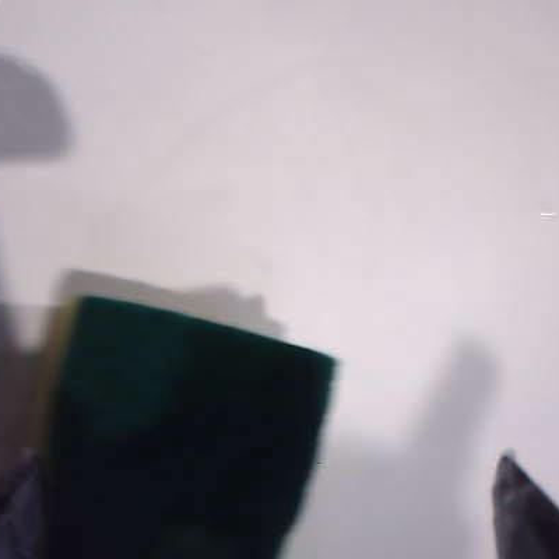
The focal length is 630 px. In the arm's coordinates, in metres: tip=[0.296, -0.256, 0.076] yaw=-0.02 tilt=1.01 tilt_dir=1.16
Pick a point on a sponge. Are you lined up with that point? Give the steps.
Sponge: at (185, 435)
Spot straight below the gripper: (155, 478)
Gap right in the picture ≈ 0.005 m
Gap up in the picture ≈ 0.009 m
Picture right, in the arm's axes = (cos(yaw), sin(yaw)) = (cos(-0.02), sin(-0.02)) = (1.000, -0.020)
Picture up, in the arm's axes = (-sin(yaw), cos(yaw)) = (0.020, 1.000)
Move = gap right · picture right + gap up · picture up = 0.005 · (1.000, -0.020) + 0.009 · (0.020, 1.000) = (0.005, 0.009) m
New position = tip + move = (0.296, -0.256) + (0.005, 0.009) = (0.301, -0.247) m
Length of the move = √(0.005² + 0.009²) = 0.010 m
Lined up (within 0.02 m)? 0.010 < 0.02, so yes
